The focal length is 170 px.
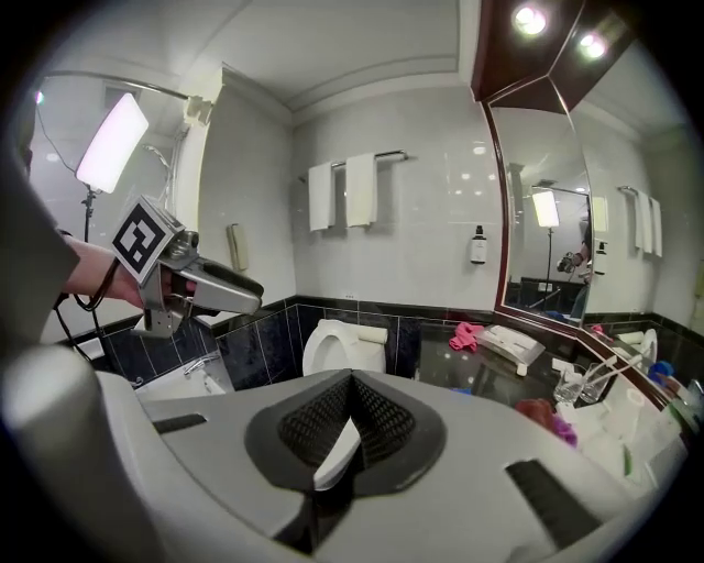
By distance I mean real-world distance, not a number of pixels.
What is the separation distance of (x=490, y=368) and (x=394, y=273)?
0.575 meters

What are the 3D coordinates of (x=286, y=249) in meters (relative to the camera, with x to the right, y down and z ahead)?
(-0.425, -0.242, 0.996)

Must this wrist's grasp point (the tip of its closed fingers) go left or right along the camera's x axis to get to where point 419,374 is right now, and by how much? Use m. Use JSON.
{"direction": "right", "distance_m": 0.216}

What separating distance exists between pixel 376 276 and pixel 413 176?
0.530 m

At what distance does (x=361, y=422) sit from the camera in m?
0.089

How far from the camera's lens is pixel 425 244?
73.1cm

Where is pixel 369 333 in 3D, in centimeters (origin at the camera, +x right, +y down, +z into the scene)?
(8.3, 25.0, 86.8)

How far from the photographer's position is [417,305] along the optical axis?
2.630 feet

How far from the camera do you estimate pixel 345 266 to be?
2.996ft

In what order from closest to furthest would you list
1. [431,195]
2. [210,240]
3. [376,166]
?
[210,240] < [431,195] < [376,166]

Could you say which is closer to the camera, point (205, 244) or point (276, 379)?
point (205, 244)

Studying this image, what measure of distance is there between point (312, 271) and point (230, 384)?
0.790 metres

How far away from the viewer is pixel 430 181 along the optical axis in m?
0.655

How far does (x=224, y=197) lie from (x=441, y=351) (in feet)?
3.716

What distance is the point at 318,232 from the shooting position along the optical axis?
0.938m

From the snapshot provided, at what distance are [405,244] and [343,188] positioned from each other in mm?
452

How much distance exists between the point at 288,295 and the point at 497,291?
116.9cm

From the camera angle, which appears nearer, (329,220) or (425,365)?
(425,365)

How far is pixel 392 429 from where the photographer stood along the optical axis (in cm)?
6.4

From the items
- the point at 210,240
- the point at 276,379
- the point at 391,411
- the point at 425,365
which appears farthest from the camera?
the point at 276,379

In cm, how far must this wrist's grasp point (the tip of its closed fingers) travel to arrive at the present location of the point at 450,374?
51.1

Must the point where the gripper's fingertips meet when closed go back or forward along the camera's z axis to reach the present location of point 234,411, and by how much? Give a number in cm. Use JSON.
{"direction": "back", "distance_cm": 5.7}

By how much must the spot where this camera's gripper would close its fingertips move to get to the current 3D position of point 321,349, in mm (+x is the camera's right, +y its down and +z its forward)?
(-153, 258, 690)

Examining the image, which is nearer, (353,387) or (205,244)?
(353,387)

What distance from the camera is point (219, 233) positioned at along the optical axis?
23.58 inches

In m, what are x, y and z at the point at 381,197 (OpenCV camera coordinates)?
(0.137, -0.447, 0.760)

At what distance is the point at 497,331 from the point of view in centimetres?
54.7
